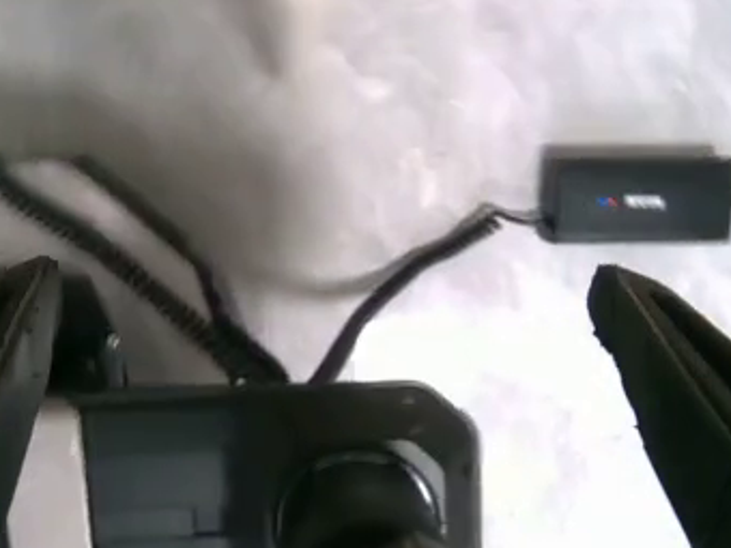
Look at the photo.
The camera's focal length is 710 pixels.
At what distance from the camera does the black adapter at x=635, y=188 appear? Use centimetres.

approximately 85.8 centimetres

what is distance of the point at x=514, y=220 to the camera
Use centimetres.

approximately 87.3 centimetres

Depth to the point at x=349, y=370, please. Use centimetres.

approximately 88.2 centimetres

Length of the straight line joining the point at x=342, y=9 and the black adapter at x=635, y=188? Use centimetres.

approximately 39.4 centimetres

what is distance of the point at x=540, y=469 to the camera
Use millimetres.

approximately 948 millimetres

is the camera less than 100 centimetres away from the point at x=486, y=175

yes

